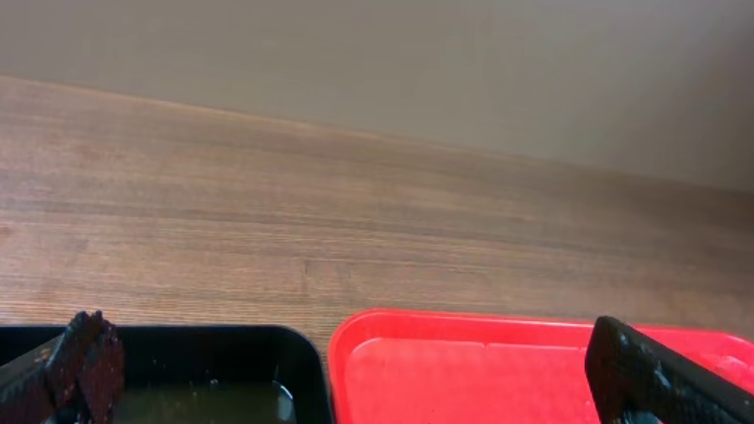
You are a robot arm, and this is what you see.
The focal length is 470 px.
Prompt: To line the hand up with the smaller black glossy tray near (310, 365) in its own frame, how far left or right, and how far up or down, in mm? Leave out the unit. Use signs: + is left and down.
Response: (23, 135)

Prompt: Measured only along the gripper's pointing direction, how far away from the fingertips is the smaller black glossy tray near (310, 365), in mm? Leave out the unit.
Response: 116

